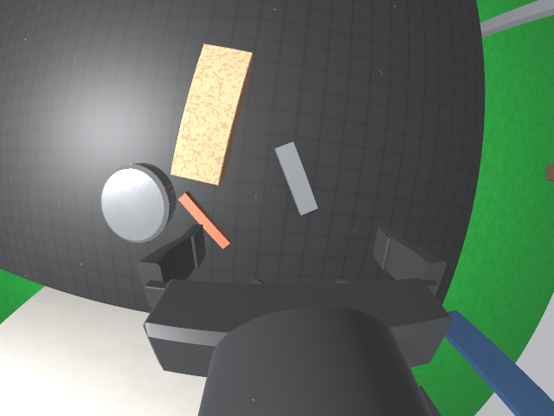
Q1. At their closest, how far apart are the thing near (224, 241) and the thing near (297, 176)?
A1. 8.4 cm

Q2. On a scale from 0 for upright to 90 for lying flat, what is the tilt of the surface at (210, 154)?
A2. 90°

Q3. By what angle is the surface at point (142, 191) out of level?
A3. 0°

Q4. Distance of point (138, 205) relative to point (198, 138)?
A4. 9.6 cm

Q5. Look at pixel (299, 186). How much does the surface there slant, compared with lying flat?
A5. 0°

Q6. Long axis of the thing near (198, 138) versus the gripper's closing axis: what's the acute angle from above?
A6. 76°

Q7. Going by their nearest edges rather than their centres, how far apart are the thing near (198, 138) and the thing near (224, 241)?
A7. 2.2 cm

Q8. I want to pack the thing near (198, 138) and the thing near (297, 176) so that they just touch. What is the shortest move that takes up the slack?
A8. 4.5 cm

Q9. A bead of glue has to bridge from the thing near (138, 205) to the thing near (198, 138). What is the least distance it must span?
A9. 1.8 cm

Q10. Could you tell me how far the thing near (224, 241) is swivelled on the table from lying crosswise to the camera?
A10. 51°

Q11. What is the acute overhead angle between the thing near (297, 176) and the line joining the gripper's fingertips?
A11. 68°

